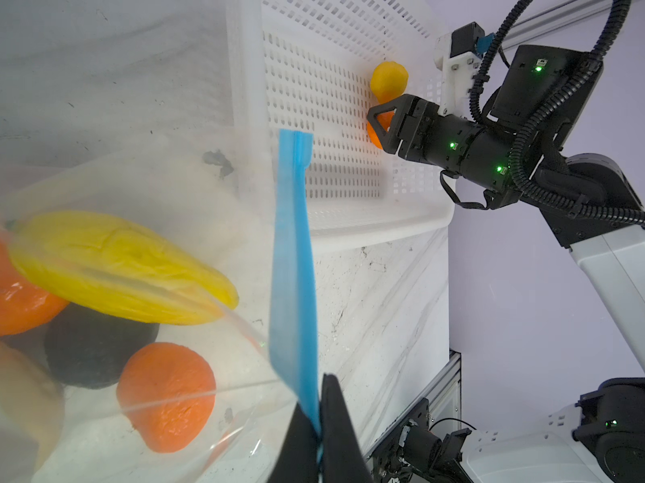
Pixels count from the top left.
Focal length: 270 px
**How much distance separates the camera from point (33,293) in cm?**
13.8 centimeters

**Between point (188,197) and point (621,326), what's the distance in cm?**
40.9 centimeters

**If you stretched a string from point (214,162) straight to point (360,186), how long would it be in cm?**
22.7 centimeters

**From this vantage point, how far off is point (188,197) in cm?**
25.0 centimeters

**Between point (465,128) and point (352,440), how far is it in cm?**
32.4 centimeters

